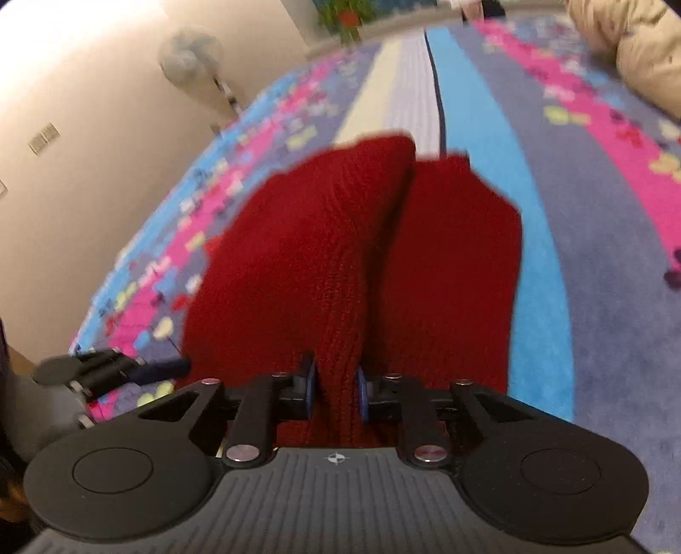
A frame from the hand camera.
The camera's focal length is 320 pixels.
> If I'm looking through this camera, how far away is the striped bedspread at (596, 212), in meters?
The striped bedspread at (596, 212) sits about 0.232 m away.
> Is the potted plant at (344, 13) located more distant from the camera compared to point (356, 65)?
Yes
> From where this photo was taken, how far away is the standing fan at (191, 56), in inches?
58.2 in from the camera.
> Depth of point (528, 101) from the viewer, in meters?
I'd say 0.411 m.
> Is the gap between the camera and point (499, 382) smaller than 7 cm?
No
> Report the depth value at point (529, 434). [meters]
Somewhere near 0.057 m.
